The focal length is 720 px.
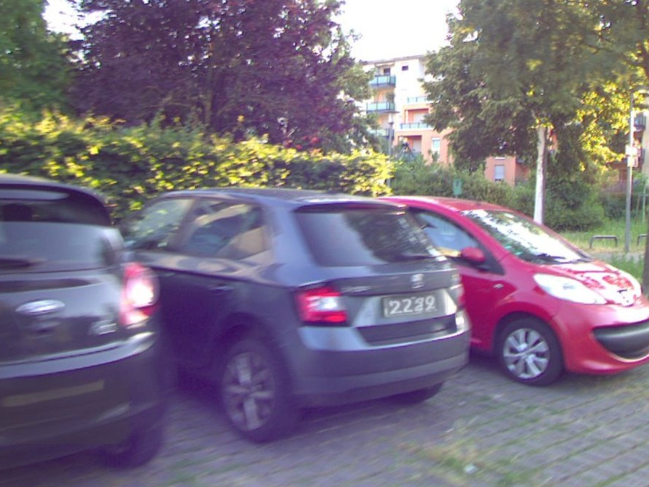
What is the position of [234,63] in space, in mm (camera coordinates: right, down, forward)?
(-1717, -3290, 13461)

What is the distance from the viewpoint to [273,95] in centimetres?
1339

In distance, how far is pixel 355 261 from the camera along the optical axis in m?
4.22

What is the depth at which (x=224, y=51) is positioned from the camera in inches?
545

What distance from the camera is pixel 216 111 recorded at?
13.5 m

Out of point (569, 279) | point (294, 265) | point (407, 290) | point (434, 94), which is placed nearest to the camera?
point (294, 265)

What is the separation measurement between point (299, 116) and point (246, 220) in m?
10.3

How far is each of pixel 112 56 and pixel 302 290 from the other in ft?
28.3

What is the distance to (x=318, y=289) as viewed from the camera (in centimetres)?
418

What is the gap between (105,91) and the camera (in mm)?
11824

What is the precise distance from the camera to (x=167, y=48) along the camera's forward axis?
45.0ft

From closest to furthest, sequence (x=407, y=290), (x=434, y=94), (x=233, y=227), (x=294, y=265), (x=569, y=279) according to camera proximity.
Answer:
(x=294, y=265) < (x=407, y=290) < (x=233, y=227) < (x=569, y=279) < (x=434, y=94)

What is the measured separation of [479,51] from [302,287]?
20.4 ft

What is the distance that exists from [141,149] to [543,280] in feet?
19.4

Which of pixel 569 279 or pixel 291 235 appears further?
pixel 569 279

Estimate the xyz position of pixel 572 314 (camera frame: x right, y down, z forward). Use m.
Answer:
(1.95, 0.54, 5.81)

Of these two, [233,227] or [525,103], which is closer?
[233,227]

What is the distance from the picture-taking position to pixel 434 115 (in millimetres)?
24245

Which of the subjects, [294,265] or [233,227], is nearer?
[294,265]

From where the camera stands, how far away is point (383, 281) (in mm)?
4225

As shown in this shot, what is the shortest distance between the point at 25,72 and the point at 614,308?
34.0 ft

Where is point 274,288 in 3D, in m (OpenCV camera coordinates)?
(-0.30, 0.26, 4.26)

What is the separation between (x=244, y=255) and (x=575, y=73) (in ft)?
17.2
